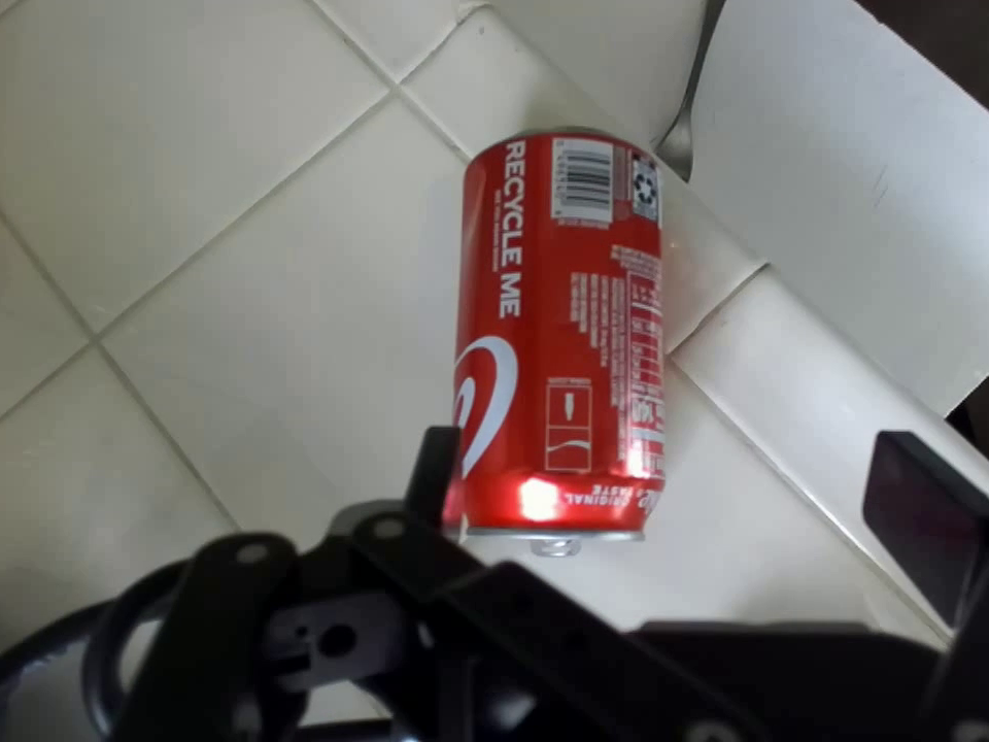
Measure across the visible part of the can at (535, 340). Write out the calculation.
Actual size ≈ 6.2 cm
Edges: (456, 335), (663, 348)
Apparent size = √((663 − 456)² + (348 − 335)²) = 207 px
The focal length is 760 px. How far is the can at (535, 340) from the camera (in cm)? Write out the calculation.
Distance from the camera = focal length × actual size ÷ apparent size = 760 × 6.2 ÷ 207 = 22.8 cm
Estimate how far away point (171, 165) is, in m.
0.31
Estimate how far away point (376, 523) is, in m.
0.12
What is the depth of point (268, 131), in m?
0.31
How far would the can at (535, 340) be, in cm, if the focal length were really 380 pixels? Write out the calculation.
Distance from the camera = focal length × actual size ÷ apparent size = 380 × 6.2 ÷ 207 = 11.4 cm
